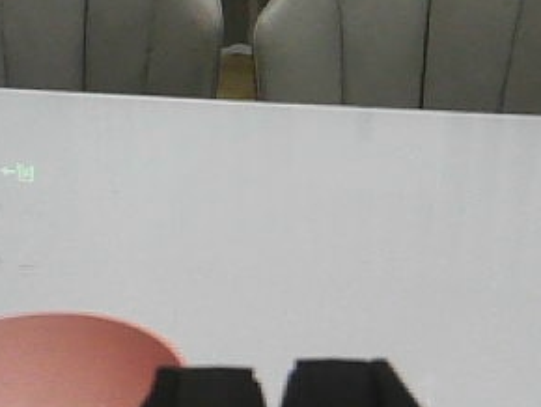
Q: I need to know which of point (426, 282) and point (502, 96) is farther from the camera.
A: point (502, 96)
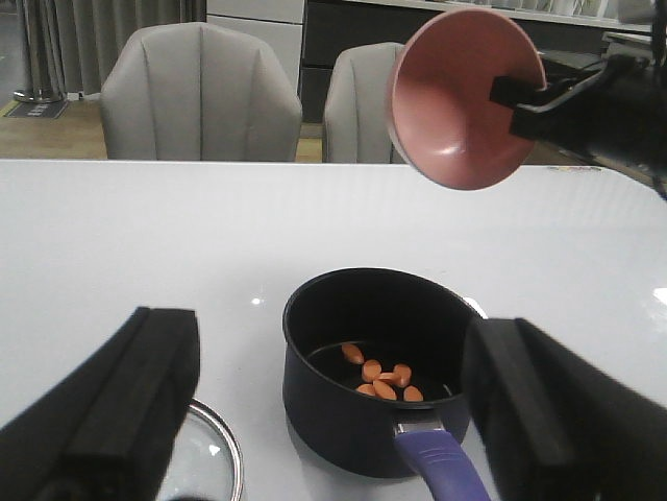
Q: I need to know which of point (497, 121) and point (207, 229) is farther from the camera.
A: point (207, 229)
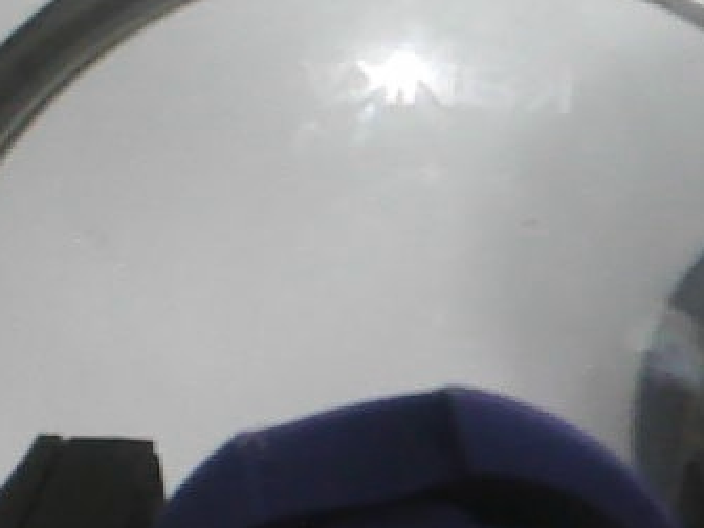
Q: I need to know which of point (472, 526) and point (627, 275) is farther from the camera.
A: point (627, 275)
